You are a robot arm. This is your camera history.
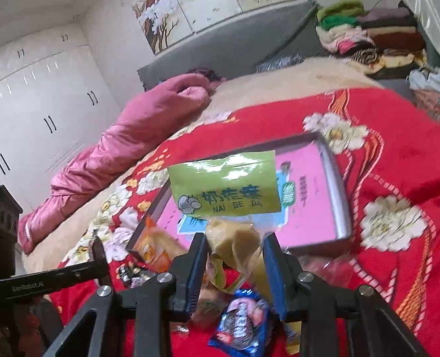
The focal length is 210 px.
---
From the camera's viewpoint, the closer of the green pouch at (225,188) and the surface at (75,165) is the green pouch at (225,188).
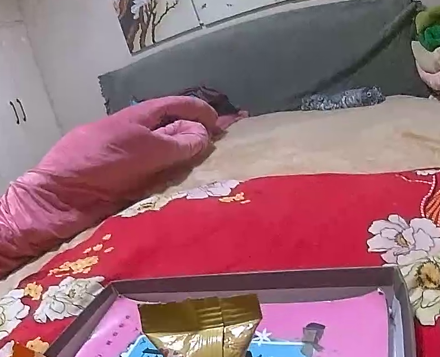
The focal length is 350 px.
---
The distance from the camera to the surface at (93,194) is 81.4 centimetres.
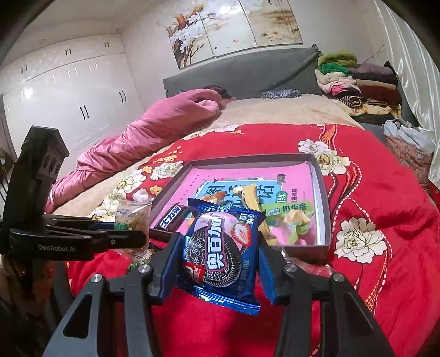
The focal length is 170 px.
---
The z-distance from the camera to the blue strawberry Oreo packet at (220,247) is 9.9 centimetres.
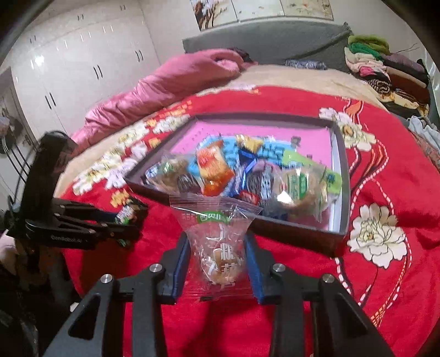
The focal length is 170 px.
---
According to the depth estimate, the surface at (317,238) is 11.9 centimetres from the camera.
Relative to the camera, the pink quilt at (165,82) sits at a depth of 65.0 centimetres.
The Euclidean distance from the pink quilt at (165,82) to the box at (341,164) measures 79.6 centimetres.
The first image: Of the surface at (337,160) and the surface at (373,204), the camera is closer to the surface at (373,204).
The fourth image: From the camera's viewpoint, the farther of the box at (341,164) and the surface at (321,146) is the surface at (321,146).
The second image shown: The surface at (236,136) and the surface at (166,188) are 59.3 centimetres apart.
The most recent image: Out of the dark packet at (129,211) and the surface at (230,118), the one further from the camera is the surface at (230,118).
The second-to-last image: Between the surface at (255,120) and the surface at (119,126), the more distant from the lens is the surface at (119,126).
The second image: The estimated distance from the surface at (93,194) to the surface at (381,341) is 74.7 centimetres.
